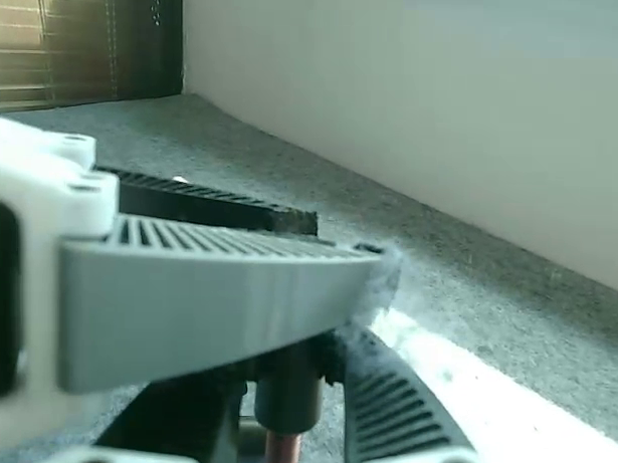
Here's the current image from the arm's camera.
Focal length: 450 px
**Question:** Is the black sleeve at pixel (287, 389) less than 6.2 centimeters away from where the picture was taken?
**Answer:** No.

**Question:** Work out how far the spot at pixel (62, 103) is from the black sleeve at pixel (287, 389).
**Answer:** About 68.6 centimeters.

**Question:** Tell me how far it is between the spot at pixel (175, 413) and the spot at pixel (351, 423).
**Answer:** About 3.3 centimeters.

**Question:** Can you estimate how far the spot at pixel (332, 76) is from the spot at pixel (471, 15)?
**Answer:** About 17.8 centimeters.

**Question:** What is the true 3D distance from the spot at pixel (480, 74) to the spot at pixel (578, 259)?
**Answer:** About 20.0 centimeters.

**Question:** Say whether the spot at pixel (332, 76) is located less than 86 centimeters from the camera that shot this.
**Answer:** Yes.

